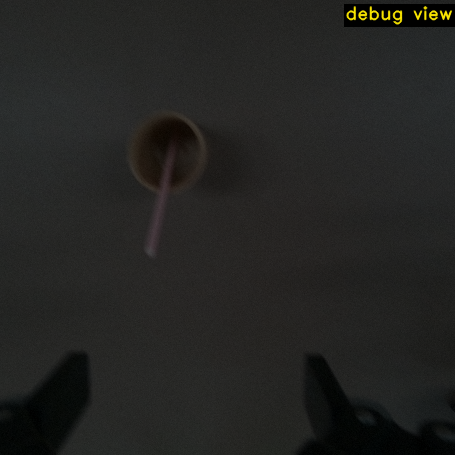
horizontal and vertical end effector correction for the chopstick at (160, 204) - 5 cm left / 6 cm up
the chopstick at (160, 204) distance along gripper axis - 20 cm
